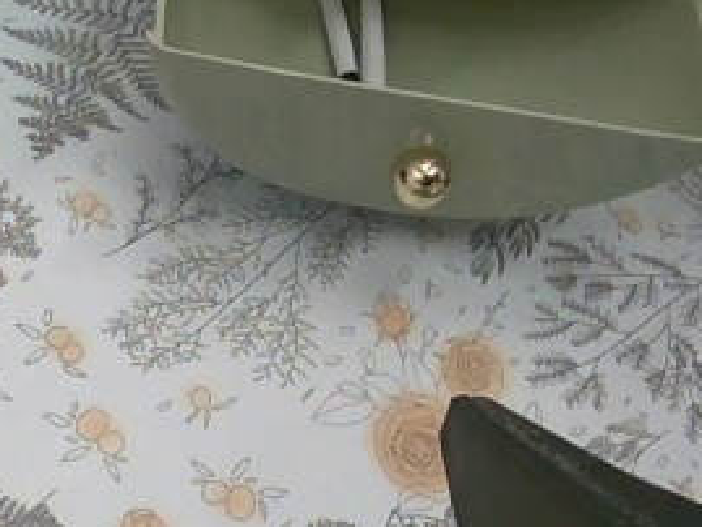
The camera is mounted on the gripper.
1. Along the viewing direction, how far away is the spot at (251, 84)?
About 13.7 in.
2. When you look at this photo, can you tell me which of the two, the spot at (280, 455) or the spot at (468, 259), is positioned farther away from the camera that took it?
The spot at (468, 259).
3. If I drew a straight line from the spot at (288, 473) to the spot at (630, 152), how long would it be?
About 6.6 in.
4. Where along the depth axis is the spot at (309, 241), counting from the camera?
About 17.0 in.
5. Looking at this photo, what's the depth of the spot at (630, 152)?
About 15.1 in.
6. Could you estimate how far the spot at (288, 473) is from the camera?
About 15.0 in.
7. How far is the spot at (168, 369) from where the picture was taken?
About 15.1 in.
